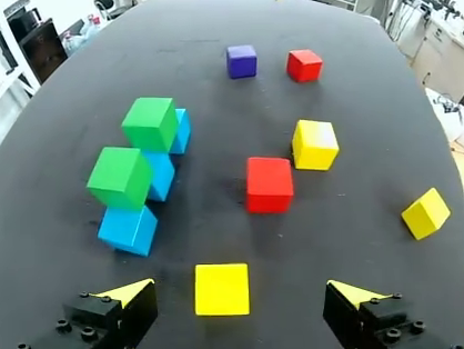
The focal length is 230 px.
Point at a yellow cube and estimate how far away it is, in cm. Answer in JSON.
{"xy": [223, 289], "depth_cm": 13.0}
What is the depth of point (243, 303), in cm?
12.8
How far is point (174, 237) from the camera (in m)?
0.174
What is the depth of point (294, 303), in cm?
15.2
